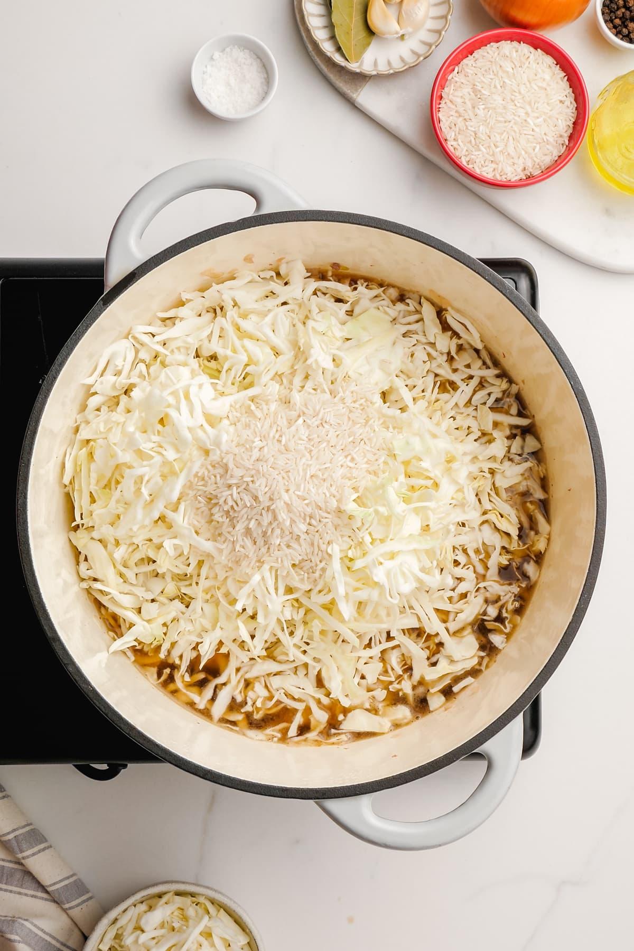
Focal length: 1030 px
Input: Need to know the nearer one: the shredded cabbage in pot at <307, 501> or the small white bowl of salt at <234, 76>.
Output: The shredded cabbage in pot.
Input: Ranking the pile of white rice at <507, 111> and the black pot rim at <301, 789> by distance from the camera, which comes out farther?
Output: The pile of white rice.
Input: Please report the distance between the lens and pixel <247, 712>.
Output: 53.3 cm.
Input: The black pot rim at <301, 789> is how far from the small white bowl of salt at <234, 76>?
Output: 40.6 cm.
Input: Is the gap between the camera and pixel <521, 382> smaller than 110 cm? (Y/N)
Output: Y.
